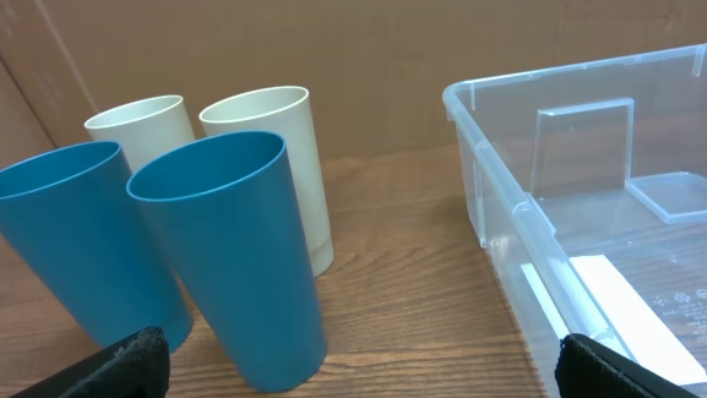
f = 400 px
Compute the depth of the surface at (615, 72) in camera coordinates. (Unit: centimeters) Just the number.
36.4
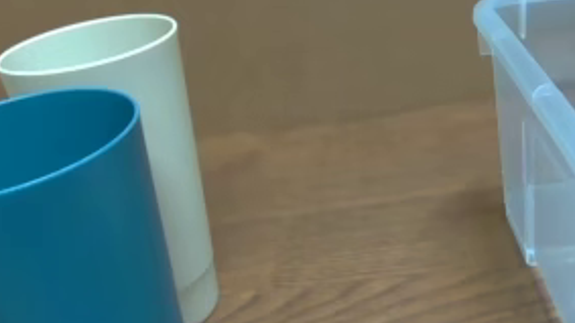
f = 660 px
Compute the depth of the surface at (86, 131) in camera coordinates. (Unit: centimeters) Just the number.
26.4
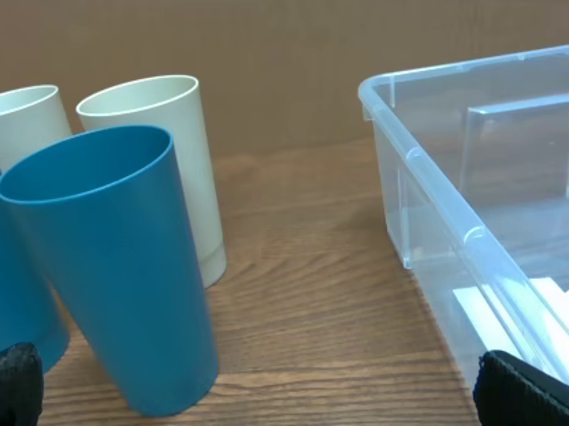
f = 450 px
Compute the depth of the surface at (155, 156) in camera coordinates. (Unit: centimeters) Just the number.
25.2
